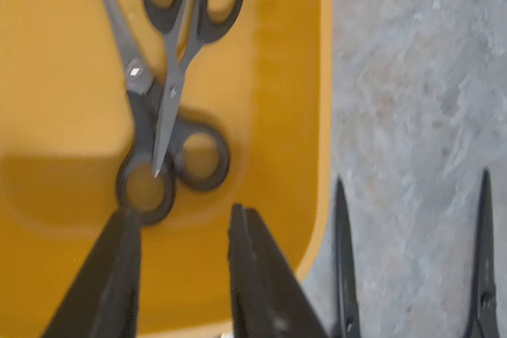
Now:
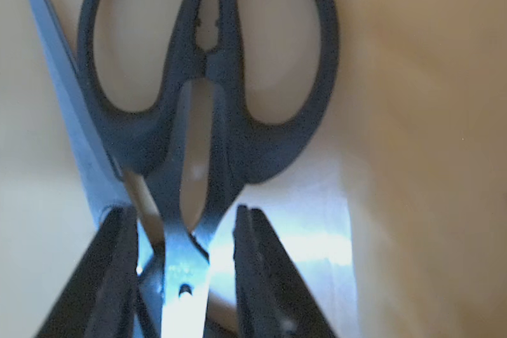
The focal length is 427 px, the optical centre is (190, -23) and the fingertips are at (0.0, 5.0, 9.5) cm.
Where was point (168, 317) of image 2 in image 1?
[163, 105]
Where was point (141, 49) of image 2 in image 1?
out of view
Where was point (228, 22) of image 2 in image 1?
out of view
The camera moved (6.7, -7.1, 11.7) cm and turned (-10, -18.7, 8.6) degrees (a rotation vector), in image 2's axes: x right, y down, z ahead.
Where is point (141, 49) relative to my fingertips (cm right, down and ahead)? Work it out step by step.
Same point in image 1: out of view, so can't triangulate
Estimated depth ≈ 10.5 cm
Right of the camera ≈ -1.2 cm
Down from the camera ≈ 1.6 cm
Offset = (right, down, depth) - fingertips = (-1.2, 1.6, 10.5) - (0.0, 5.0, 9.5) = (-1.2, -3.4, 1.0) cm
Between the fingers? no
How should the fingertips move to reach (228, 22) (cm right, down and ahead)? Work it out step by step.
Same point in image 1: out of view, so can't triangulate
Estimated depth ≈ 9.9 cm
Right of the camera = (x - centre x) × depth / focal length = (228 - 190) × 9.9 / 427 = 0.9 cm
Down from the camera = (y - centre y) × depth / focal length = (22 - (-23)) × 9.9 / 427 = 1.0 cm
Offset = (right, down, depth) - fingertips = (0.9, 1.0, 9.9) - (0.0, 5.0, 9.5) = (0.9, -4.0, 0.4) cm
Between the fingers? no
